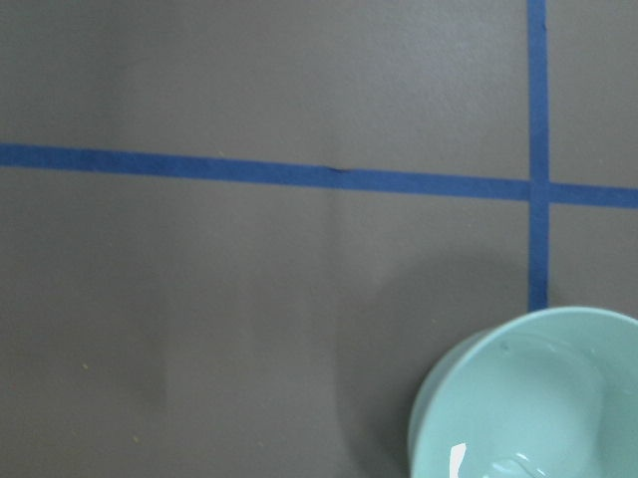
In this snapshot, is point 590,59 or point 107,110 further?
point 590,59

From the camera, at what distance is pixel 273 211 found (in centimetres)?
20.5

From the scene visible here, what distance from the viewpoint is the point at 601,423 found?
203 millimetres

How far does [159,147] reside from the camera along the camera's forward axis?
0.203 meters

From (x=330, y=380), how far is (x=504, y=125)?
0.470 ft

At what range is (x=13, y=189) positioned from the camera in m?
0.196

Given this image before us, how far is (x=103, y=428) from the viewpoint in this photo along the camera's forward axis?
0.192 m

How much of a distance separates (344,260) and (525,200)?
9.0 centimetres

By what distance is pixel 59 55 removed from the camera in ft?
0.662

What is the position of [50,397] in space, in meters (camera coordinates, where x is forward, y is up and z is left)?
(0.191, -0.065, 0.111)

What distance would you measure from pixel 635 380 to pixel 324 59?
0.630ft

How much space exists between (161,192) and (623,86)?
0.741 feet

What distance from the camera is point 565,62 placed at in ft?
0.734

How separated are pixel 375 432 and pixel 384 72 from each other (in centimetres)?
16.3

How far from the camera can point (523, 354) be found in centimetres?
20.4

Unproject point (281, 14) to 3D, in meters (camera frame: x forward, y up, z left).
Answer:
(0.212, 0.104, 0.017)

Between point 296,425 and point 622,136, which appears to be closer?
point 296,425

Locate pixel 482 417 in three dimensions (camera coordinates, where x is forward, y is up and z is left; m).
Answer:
(0.202, -0.077, -0.071)

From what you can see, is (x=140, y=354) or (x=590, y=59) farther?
(x=590, y=59)

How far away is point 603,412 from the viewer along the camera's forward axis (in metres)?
0.202

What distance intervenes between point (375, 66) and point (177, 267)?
128 mm
